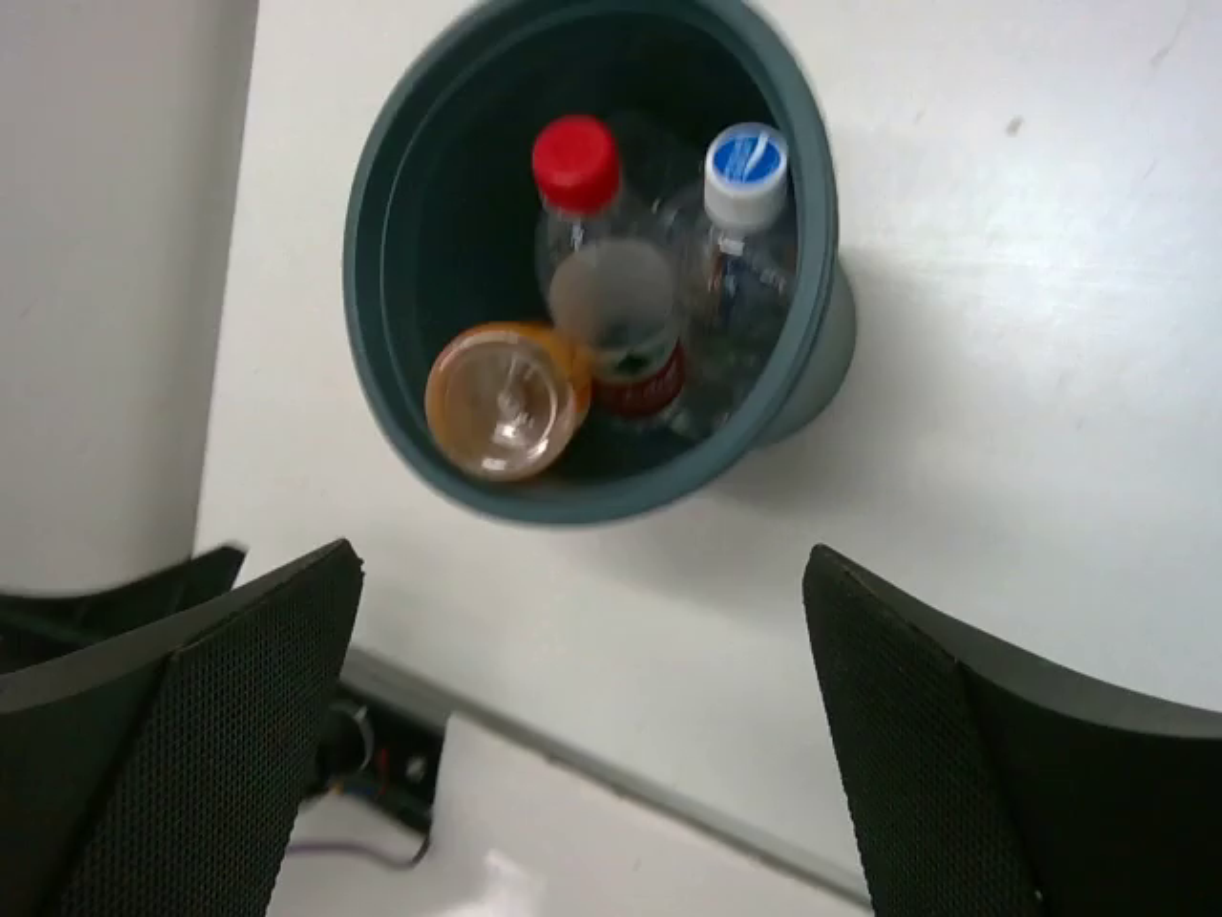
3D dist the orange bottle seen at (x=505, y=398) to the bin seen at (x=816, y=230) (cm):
13.7
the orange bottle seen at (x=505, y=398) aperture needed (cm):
6.6
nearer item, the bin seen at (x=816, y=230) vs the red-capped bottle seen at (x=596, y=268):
bin
